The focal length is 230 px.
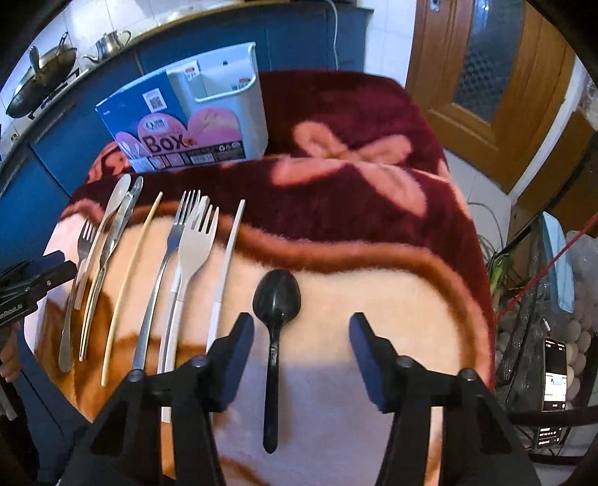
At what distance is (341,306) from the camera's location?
14.0 cm

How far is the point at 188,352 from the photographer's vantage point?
0.13 metres

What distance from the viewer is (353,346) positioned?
0.11 metres

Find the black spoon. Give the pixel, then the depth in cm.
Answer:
[274, 321], 13.0 cm

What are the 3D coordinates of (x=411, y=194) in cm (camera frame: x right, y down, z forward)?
(9.7, -5.6, 17.7)

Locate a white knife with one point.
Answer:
(228, 261)

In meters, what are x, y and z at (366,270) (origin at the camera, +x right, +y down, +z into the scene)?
(0.045, 0.007, 0.150)

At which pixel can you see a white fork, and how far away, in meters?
[194, 254], 0.160 meters

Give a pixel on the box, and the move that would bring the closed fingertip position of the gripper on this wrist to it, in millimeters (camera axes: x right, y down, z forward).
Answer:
(187,123), offset (-106, -163, 38)

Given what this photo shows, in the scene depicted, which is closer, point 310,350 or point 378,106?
point 310,350

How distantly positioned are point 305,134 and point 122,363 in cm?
29.3

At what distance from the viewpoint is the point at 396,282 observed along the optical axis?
0.14 meters

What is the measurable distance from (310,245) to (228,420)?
13.1 centimetres

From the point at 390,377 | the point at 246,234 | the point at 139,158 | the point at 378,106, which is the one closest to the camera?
the point at 390,377

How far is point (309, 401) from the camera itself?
0.377ft

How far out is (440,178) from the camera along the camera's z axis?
19.1 cm

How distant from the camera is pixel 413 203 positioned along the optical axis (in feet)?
0.56

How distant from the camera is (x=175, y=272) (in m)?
0.16

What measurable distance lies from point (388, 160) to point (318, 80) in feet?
0.77

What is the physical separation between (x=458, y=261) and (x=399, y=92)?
31.3 cm

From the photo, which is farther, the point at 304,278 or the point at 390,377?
the point at 304,278
